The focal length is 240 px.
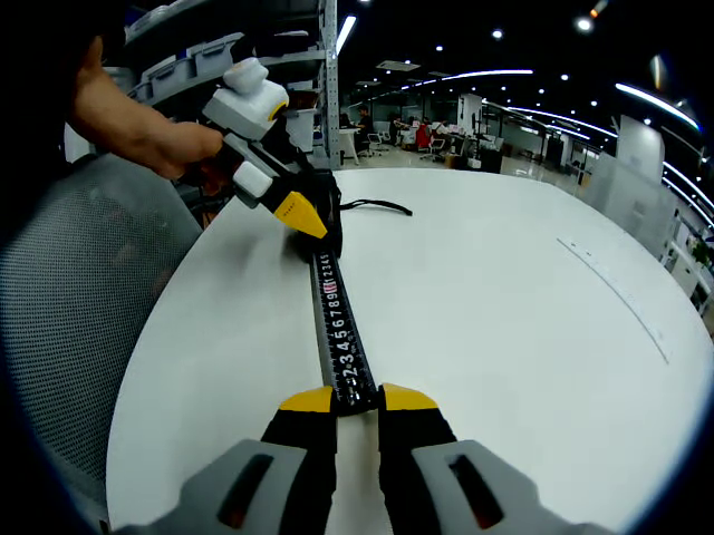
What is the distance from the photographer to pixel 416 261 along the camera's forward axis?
241 mm

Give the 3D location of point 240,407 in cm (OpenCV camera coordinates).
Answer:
(-7.6, 8.3, 11.8)

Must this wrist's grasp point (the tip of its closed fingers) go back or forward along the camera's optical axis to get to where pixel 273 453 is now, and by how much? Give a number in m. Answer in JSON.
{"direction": "back", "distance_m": 0.073}

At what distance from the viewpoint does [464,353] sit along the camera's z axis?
15.0 centimetres

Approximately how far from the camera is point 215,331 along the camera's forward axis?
167 millimetres

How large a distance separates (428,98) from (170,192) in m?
6.70

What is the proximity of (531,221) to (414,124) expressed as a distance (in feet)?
18.15

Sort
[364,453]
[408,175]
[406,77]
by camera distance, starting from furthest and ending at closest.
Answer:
[406,77] > [408,175] > [364,453]

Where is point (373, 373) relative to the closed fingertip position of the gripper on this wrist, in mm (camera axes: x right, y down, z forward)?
(4, 1, 17)

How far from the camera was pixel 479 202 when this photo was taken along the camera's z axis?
402 millimetres

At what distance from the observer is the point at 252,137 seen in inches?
7.14

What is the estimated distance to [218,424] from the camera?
4.17 inches

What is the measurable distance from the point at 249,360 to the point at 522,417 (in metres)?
0.19

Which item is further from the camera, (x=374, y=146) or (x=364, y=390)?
(x=374, y=146)

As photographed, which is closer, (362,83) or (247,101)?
(247,101)

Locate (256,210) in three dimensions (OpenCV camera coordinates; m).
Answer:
(-0.187, -0.117, 0.379)

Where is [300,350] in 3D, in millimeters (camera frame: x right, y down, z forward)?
(-43, 53, 157)

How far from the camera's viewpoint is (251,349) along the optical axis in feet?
0.51

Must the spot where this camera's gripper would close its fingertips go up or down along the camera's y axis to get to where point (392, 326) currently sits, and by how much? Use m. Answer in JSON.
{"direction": "up", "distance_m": 0.024}

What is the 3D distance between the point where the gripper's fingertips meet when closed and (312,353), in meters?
0.05

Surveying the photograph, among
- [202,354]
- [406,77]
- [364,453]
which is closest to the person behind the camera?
[364,453]

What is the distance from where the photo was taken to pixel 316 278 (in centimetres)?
20.1

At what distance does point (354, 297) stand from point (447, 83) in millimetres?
6838

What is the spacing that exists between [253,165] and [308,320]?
0.14 m

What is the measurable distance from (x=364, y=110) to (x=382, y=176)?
5.42 meters

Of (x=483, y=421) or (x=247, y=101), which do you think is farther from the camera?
(x=247, y=101)

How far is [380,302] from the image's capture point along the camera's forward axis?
0.639ft
